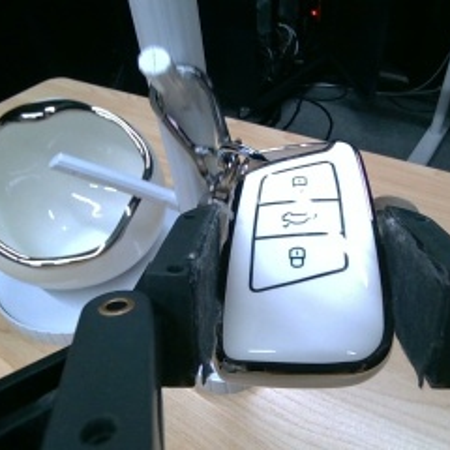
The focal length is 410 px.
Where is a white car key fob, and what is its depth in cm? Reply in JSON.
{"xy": [299, 304], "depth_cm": 9.0}
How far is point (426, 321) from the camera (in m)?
0.078
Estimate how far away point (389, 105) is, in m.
1.796
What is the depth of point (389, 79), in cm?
193.7
